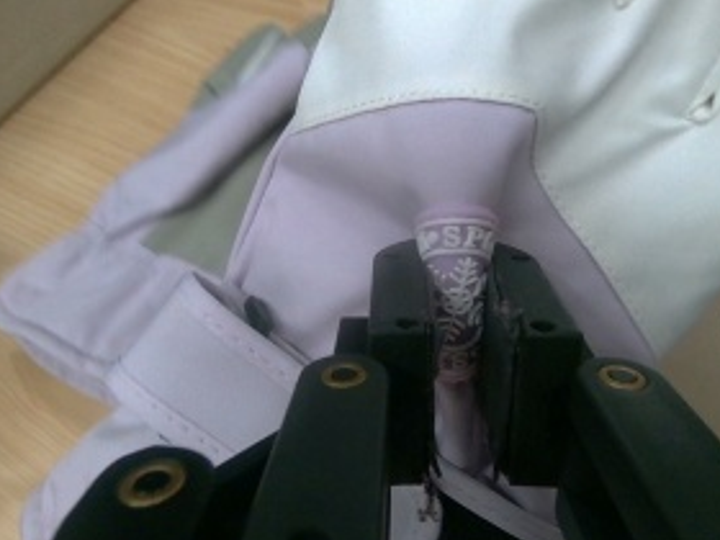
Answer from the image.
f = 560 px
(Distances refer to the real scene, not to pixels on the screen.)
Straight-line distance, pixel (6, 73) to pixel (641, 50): 39.1 centimetres.
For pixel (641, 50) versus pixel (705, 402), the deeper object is pixel (705, 402).
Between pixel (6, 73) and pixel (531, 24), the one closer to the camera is pixel (531, 24).
